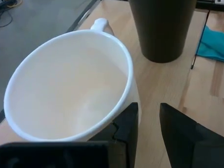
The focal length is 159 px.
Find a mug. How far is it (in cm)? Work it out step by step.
Position in the image: (129, 102)
Endpoints: (5, 114), (132, 63)
Span in pixels = √((132 − 5)² + (114 − 63)²) = 137 px
Actual span ≈ 8.5 cm
Depth = focal length × actual span / span in pixels = 159 × 8.5 / 137 = 9.9 cm
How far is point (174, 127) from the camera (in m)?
0.074
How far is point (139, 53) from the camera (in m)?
0.223
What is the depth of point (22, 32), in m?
1.944
